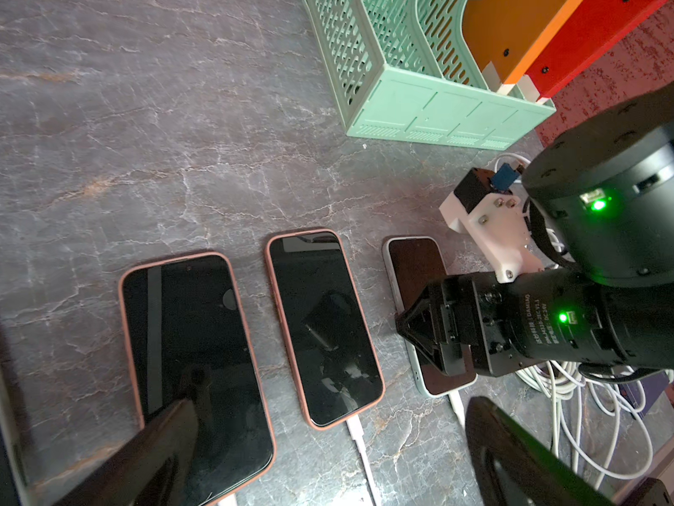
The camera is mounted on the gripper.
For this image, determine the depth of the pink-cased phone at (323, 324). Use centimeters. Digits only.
24.5
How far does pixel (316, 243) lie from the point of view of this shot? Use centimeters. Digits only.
26.8
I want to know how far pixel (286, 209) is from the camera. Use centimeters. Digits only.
27.7
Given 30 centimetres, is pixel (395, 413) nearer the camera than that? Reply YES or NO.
YES.
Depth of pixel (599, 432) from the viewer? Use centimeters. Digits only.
35.4
